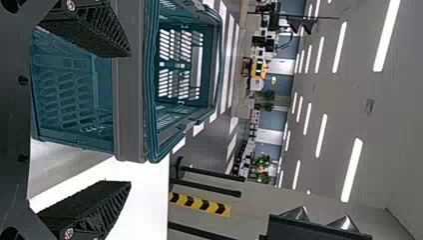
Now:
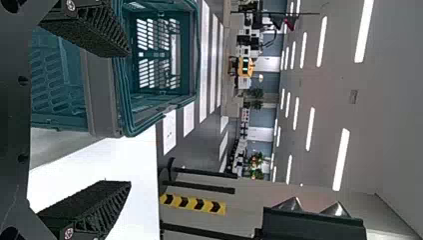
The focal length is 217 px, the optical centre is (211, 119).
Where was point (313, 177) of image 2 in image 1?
[321, 185]
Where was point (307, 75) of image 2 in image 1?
[322, 80]
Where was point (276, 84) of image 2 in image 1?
[289, 87]
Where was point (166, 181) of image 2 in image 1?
[172, 179]
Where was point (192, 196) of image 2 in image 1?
[197, 196]
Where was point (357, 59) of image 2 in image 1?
[376, 68]
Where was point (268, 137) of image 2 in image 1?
[277, 140]
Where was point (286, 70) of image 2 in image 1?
[300, 74]
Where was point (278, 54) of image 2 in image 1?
[293, 57]
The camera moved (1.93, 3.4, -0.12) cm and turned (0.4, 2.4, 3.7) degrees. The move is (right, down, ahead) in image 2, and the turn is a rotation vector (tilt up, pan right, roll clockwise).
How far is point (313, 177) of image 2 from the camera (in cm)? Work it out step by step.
In image 1: (321, 185)
Lens distortion: small
Without the rotation = (321, 185) rotated by (-0.4, -2.4, -3.7) degrees = (314, 178)
Shift in x = 314 − 313 = 1 px, too small to triangulate
Estimated depth ≈ 543.9 cm
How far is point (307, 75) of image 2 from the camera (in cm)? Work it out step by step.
In image 1: (322, 80)
Lens distortion: small
Without the rotation = (322, 80) rotated by (-0.4, -2.4, -3.7) degrees = (308, 76)
Shift in x = 308 − 307 = 1 px, too small to triangulate
Estimated depth ≈ 702.5 cm
